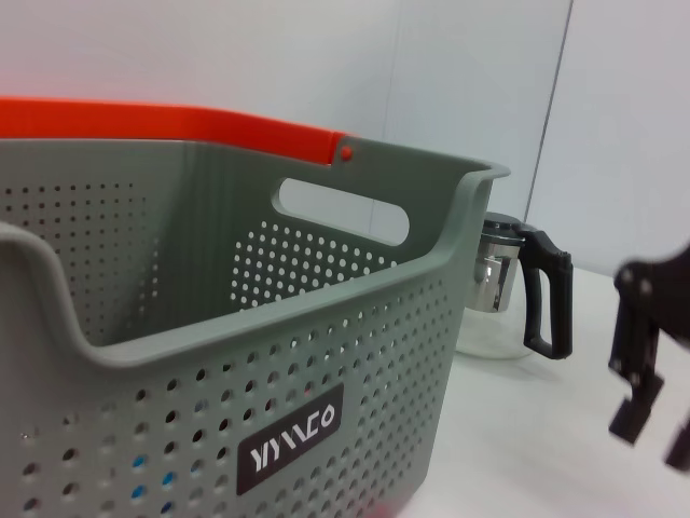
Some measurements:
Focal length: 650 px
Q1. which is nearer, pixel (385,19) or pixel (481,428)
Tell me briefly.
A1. Should be pixel (481,428).

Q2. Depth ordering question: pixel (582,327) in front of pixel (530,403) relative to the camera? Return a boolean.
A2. false

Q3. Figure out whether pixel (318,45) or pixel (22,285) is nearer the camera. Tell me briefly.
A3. Looks like pixel (22,285).

